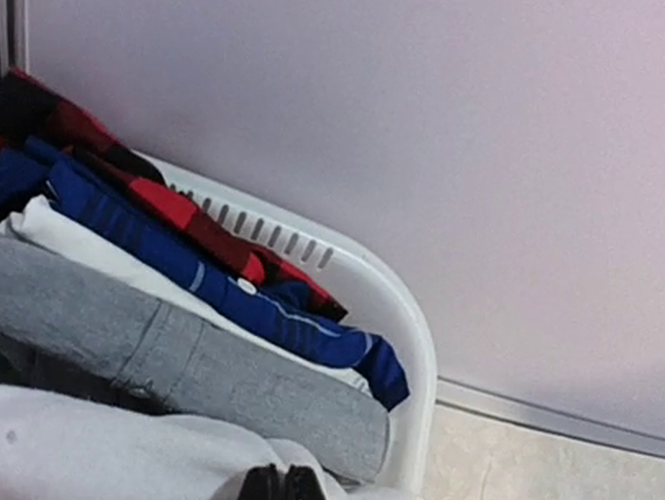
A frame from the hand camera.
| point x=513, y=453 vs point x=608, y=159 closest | Point x=608, y=159 |
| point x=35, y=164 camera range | 268 mm |
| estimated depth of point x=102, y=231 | 260 mm |
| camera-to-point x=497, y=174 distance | 318 mm |
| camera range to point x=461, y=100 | 283 mm |
